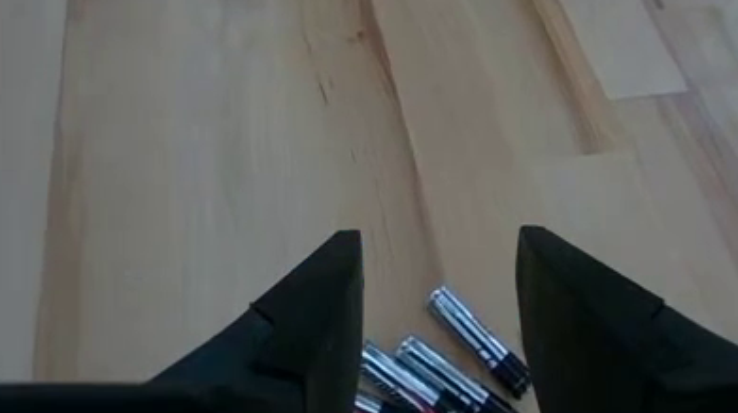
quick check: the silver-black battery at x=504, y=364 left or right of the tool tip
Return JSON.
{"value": "right"}
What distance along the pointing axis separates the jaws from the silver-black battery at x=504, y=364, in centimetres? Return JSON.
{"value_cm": 6.7}
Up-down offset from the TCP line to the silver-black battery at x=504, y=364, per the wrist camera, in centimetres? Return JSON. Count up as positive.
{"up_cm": -8.0}
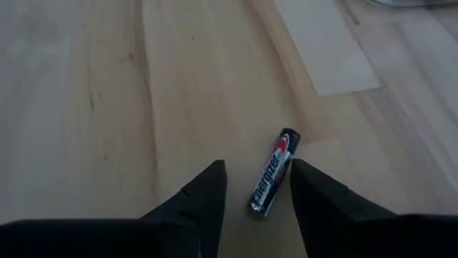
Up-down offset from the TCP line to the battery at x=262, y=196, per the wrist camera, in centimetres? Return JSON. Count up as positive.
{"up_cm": -0.8}
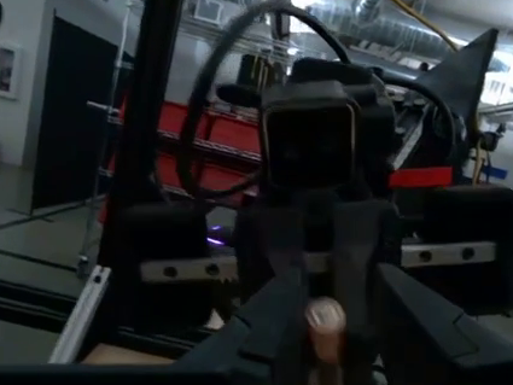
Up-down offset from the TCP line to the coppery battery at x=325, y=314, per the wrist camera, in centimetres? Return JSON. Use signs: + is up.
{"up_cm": -1.1}
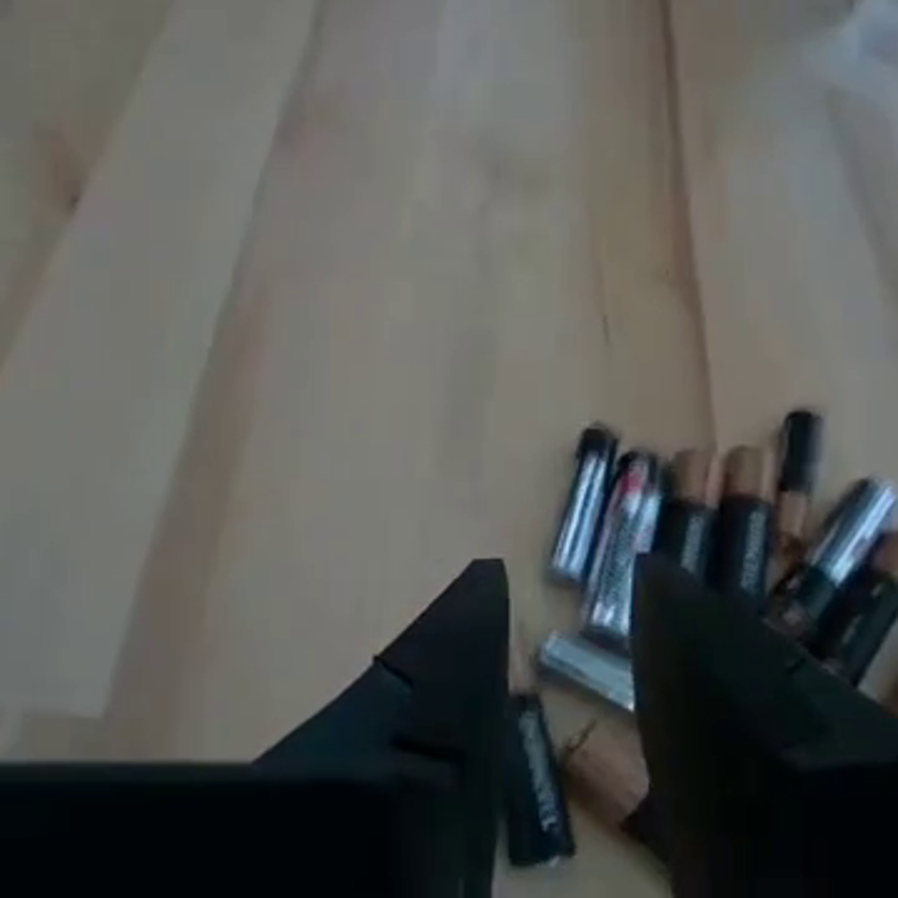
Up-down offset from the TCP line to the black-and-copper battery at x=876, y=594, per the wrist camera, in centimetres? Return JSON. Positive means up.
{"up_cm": -4.8}
